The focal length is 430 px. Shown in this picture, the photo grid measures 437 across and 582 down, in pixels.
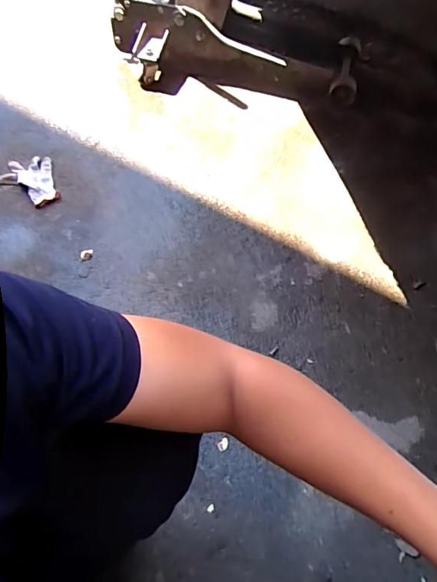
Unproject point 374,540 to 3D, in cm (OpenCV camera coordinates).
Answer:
(27.1, 43.4, 73.8)

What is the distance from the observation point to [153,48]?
4.301 feet

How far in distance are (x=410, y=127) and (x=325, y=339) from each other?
29.51 inches

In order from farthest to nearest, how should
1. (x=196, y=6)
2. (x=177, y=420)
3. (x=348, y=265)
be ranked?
1. (x=196, y=6)
2. (x=348, y=265)
3. (x=177, y=420)

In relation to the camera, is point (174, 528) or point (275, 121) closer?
point (174, 528)

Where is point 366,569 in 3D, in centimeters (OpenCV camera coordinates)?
(25.0, 47.0, 71.5)

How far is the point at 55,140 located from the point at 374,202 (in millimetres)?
877

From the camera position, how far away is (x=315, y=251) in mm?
1028

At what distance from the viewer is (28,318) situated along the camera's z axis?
279 millimetres

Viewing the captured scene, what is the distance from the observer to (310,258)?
3.363ft

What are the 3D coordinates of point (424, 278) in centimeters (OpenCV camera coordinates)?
(48.6, -2.9, 101.0)

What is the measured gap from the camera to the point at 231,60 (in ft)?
4.225

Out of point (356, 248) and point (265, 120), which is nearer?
point (356, 248)

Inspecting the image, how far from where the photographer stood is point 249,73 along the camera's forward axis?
4.272ft

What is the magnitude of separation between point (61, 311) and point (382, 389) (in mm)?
760

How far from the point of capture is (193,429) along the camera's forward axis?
39.4cm

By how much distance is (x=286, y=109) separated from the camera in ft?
4.222

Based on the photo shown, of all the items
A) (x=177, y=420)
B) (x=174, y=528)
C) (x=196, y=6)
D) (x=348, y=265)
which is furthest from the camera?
(x=196, y=6)

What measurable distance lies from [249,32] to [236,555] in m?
1.417

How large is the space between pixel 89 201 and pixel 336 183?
0.634m

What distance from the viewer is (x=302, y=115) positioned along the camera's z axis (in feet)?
4.142

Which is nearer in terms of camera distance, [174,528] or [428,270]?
[174,528]

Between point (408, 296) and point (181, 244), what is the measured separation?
545mm
